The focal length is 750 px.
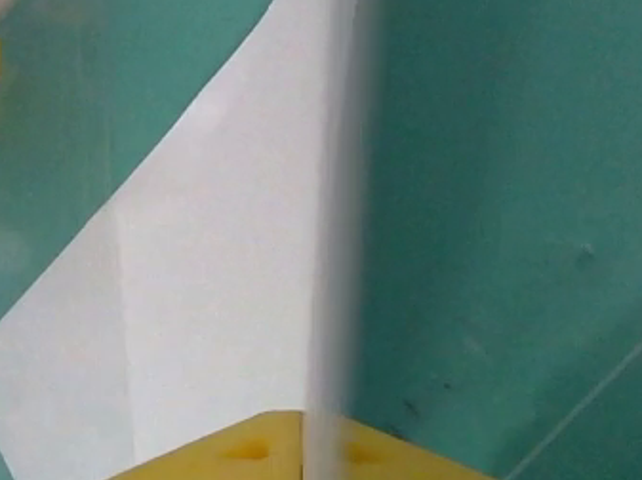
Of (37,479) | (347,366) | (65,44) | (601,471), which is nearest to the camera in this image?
(601,471)

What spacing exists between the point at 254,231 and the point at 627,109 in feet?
0.328

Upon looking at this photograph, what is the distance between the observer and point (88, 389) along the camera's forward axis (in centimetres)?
22.0

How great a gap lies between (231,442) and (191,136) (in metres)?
0.153

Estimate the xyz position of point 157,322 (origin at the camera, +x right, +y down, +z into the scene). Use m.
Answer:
(-0.047, 0.023, 0.215)

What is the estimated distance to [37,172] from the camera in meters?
0.247

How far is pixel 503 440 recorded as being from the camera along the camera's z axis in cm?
17.2

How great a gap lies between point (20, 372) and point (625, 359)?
17.4cm

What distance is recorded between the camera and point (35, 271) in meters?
0.238

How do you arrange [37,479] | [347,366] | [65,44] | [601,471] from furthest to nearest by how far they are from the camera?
[65,44] > [37,479] > [347,366] > [601,471]

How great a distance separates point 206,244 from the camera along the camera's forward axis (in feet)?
0.700

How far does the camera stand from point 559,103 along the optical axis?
18.1cm

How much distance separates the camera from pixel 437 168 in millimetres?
190

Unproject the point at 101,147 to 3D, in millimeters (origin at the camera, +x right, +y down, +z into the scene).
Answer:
(-71, -30, 238)

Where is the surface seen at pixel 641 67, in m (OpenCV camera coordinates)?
(0.075, -0.041, 0.175)

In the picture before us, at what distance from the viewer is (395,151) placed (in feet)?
0.641

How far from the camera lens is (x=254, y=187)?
21.0cm

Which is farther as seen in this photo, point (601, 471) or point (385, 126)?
point (385, 126)

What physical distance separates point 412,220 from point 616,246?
4.8 centimetres

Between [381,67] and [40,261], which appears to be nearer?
[381,67]

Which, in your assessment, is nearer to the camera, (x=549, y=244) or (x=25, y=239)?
(x=549, y=244)

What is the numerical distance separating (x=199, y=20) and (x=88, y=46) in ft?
0.146

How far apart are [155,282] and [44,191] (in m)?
0.058
